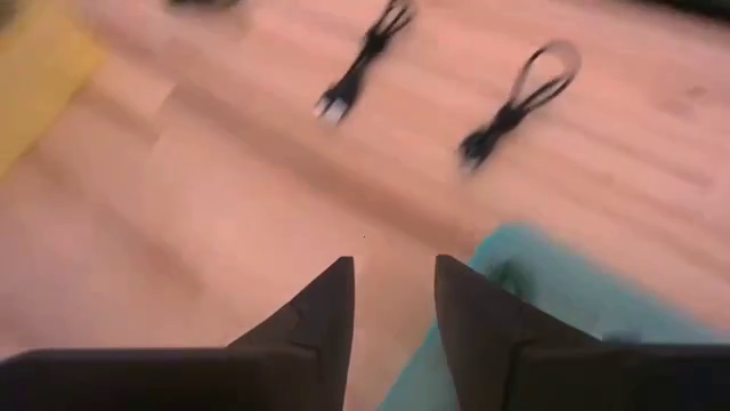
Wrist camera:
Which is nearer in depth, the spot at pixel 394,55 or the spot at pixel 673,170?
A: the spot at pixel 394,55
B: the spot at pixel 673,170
B: the spot at pixel 673,170
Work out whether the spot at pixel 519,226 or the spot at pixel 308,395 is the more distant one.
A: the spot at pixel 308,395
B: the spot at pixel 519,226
B: the spot at pixel 519,226
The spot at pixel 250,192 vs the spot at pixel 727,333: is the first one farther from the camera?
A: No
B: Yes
B: Yes
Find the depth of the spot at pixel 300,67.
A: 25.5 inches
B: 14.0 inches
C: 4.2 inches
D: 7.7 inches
B: 14.0 inches
